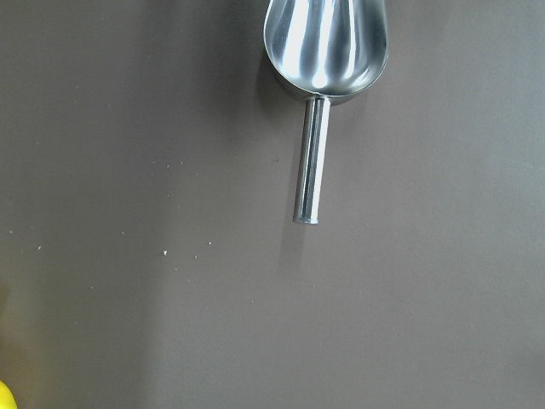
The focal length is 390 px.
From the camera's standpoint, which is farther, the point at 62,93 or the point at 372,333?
the point at 372,333

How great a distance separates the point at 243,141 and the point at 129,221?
0.11 m

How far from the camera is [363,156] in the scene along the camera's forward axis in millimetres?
344

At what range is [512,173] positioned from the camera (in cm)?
36.1

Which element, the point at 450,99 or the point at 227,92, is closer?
the point at 227,92

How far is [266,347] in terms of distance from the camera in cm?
33.6

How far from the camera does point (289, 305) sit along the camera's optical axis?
0.34 meters

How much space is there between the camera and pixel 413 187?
1.147 ft

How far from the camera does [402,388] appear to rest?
351mm

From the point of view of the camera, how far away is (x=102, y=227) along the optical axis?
1.045ft

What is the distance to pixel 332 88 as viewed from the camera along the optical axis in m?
0.32

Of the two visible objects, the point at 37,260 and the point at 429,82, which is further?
the point at 429,82

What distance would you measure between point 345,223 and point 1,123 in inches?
11.41

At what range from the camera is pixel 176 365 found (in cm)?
32.7

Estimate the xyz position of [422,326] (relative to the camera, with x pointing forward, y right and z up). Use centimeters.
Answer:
(35.3, 13.4, -11.1)

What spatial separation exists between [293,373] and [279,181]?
0.17m

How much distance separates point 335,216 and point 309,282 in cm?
6.1

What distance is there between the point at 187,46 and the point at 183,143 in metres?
0.08

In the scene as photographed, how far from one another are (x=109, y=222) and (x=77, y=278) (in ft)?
0.17

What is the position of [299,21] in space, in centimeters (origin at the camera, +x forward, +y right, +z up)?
(31.0, 2.0, 14.3)

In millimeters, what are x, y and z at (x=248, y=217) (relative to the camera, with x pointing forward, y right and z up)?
(333, -21, -12)
